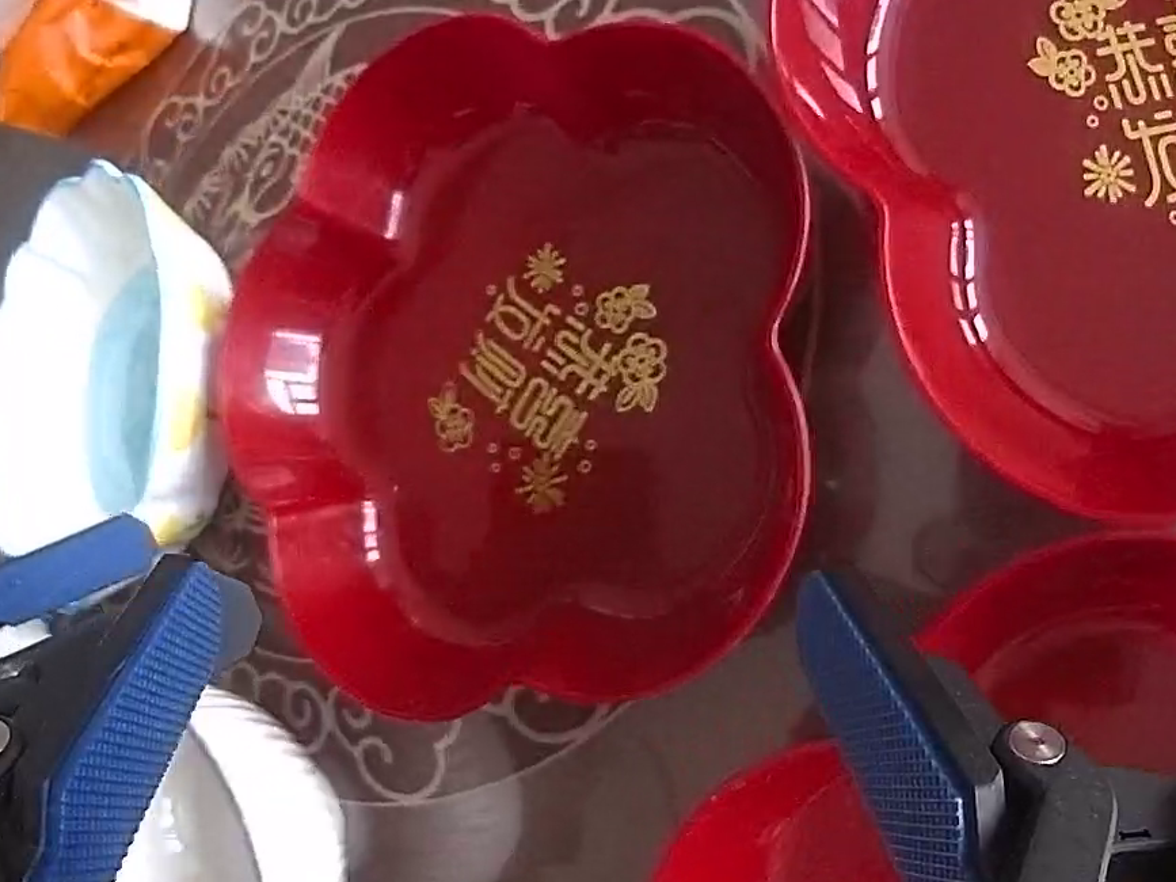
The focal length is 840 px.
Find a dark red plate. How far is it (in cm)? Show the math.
Location: (516, 429)
Edges: (513, 23), (513, 684)
Span in pixels = 684 - 23 = 661 px
Physical span: about 15.5 cm
Depth = focal length * physical span / span in pixels = 840 * 15.5 / 661 = 19.7 cm
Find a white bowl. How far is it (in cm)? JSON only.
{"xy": [238, 779], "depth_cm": 19.7}
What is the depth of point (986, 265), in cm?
14.6
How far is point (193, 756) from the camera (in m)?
0.211
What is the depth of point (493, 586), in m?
0.207
